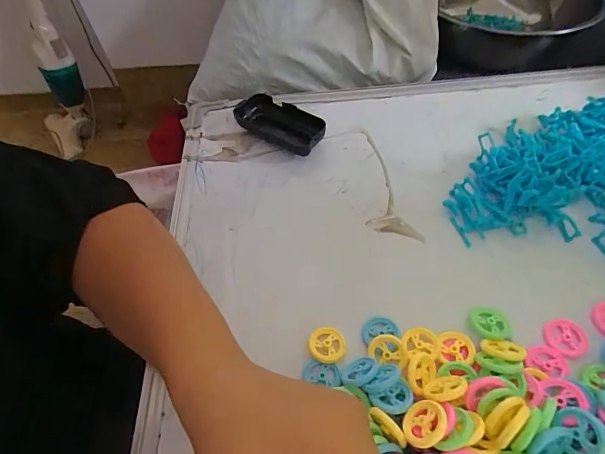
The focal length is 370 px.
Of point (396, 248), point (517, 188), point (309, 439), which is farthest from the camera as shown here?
point (396, 248)

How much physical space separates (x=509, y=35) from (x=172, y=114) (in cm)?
88.8

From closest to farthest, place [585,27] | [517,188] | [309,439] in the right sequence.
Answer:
[309,439] < [517,188] < [585,27]

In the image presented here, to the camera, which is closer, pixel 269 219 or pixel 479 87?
pixel 269 219

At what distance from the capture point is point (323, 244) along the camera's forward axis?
1.359 ft

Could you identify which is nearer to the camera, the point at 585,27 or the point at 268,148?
the point at 268,148

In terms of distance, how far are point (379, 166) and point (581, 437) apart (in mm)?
276

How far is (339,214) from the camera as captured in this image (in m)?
0.390

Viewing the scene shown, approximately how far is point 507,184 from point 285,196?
22.0 cm

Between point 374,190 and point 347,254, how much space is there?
0.265 ft

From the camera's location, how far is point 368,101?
47.6cm

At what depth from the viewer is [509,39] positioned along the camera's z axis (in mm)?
750

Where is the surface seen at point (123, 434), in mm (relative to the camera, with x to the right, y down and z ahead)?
(-178, 206, 359)

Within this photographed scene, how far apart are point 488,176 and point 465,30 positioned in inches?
21.47

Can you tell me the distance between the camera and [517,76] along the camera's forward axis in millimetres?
482

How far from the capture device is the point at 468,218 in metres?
0.358

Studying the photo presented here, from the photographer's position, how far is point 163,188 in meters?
0.674

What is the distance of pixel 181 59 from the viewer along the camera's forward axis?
1.045 meters

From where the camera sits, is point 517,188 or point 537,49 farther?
point 537,49

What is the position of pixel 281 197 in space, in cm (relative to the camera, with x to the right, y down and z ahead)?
(-2.3, -3.2, 39.5)

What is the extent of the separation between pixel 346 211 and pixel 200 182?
0.543ft

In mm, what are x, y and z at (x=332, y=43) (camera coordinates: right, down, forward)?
(61, -370, 739)

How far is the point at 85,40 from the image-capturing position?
1071mm
